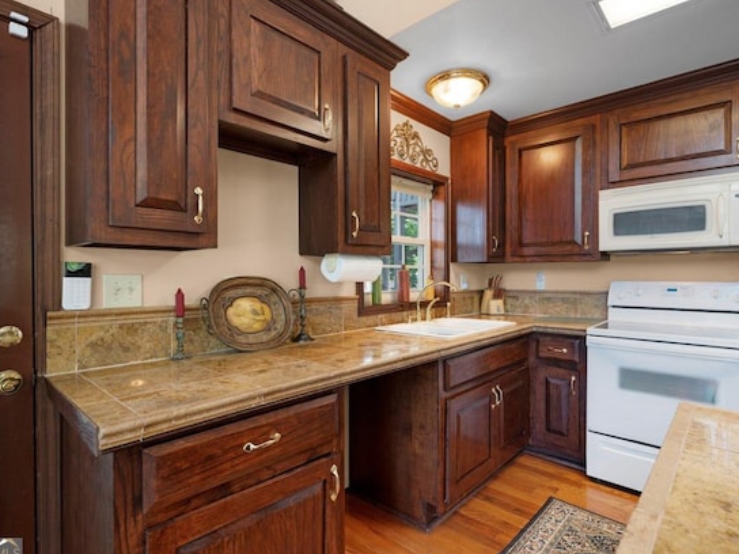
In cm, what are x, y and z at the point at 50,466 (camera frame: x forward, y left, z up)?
(128, 100, -59)

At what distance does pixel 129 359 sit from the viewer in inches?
57.1

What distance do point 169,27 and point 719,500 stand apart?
170 centimetres

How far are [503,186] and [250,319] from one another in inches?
86.9

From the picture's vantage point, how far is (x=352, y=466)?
227 cm

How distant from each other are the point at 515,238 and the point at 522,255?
14 cm

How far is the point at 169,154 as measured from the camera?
125cm

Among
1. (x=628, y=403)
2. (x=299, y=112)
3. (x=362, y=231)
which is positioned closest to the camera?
(x=299, y=112)

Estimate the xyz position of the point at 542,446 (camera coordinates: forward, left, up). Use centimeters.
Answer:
(263, -112, -109)

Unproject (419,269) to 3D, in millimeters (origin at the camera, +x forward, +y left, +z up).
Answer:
(2986, -364, 54)

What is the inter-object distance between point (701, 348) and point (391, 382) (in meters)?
1.56

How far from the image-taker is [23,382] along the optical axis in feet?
4.08

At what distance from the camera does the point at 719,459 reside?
73 centimetres

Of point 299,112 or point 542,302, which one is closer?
point 299,112

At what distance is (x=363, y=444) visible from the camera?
7.16ft

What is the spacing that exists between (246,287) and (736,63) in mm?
2788

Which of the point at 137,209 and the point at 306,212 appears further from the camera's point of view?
the point at 306,212

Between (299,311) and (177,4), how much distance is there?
1.24 m

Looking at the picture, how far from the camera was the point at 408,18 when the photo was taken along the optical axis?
5.99 ft

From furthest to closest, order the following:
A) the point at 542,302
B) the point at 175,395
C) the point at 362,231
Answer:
the point at 542,302 → the point at 362,231 → the point at 175,395

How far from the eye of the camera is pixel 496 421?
2300 mm

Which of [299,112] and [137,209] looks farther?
[299,112]

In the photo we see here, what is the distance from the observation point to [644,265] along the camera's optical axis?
2.76 meters
